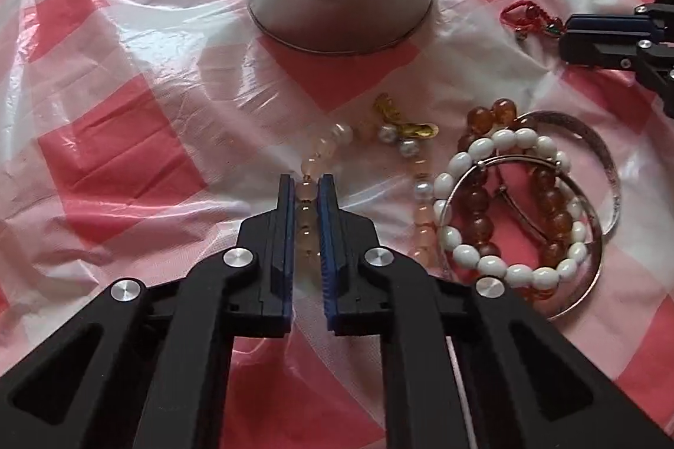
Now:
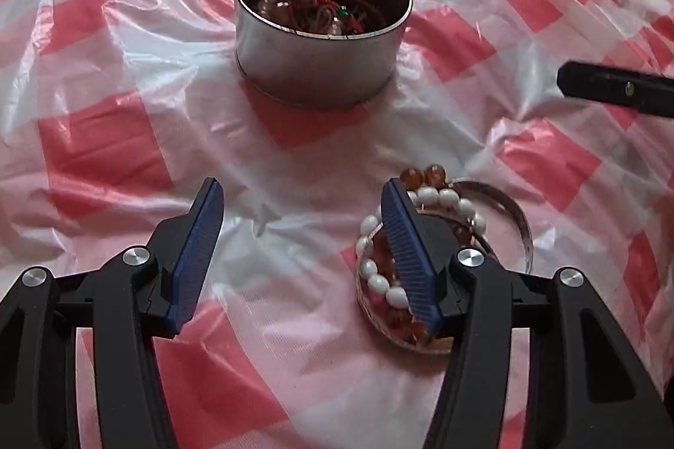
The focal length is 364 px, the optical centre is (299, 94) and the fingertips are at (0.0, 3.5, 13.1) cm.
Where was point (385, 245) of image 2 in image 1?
[464, 205]
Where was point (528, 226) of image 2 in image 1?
[610, 155]
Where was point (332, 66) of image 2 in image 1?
out of view
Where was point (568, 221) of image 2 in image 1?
[647, 145]
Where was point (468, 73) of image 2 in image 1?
out of view
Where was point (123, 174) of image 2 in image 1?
[145, 182]
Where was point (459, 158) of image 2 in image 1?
[525, 86]
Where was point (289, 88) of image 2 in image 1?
[321, 35]
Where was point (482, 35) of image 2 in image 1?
out of view
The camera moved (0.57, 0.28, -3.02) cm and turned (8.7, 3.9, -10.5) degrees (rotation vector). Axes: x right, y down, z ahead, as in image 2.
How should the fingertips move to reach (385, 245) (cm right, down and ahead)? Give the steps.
Match in image 1: (464, 205)
Lens distortion: large, but it mostly cancels out here
With the camera's turn undone = (464, 205) rotated by (-8.7, -3.9, 10.5) degrees = (416, 292)
Parallax in y = 292 - 245 = 47 px
Pixels from centre = 292 - 94 = 198 px
Depth = (focal length * move down - pixels from centre * move ahead) / parallax = (364 * 0.28 - 198 * (-3.02)) / 47 = (101.92 - (-597.96)) / 47 = 699.88 / 47 = 14.9 cm
Right of the camera ~ 3.8 cm
Down from the camera ~ 6.7 cm
From the fingertips = (right, down, depth) - fingertips = (3.8, 6.7, 14.9) - (0.0, 3.5, 13.1) = (3.8, 3.2, 1.8) cm
Between the fingers? no
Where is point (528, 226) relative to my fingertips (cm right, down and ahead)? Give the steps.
Match in image 1: (610, 155)
Lens distortion: too large to triangulate
Depth ~ 14.8 cm
Right of the camera ~ 11.6 cm
Down from the camera ~ 6.6 cm
From the fingertips = (right, down, depth) - fingertips = (11.6, 6.6, 14.8) - (0.0, 3.5, 13.1) = (11.6, 3.1, 1.7) cm
Between the fingers? no
